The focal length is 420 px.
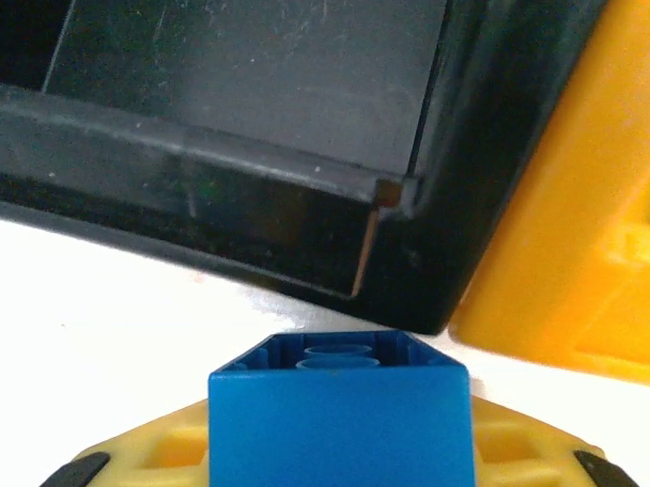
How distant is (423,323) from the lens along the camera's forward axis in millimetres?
64

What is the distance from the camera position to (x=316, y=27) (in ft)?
0.352

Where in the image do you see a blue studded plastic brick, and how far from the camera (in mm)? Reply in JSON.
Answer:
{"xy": [340, 426], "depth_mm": 49}

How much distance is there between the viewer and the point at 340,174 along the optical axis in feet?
0.188

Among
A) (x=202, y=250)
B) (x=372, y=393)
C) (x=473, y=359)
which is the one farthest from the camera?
(x=473, y=359)

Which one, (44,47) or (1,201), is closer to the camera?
(1,201)

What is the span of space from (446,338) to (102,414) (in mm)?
84

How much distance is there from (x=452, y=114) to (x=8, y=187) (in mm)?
75

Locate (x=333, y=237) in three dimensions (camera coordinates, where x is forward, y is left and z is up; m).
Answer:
(0.061, -0.001, 0.001)

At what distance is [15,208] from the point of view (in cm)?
7.5

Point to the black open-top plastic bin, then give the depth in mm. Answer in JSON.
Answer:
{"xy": [254, 191], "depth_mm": 61}

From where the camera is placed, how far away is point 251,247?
6.7 cm

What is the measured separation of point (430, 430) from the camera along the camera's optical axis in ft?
0.160

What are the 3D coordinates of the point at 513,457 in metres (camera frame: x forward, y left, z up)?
(0.063, -0.029, -0.033)

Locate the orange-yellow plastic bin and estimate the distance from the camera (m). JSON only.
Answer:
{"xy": [553, 256], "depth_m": 0.050}

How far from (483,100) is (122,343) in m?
0.098

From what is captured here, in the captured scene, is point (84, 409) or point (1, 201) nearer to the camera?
point (1, 201)

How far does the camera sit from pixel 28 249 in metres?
0.108

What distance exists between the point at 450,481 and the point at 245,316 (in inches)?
2.51

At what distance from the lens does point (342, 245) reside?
6.1cm
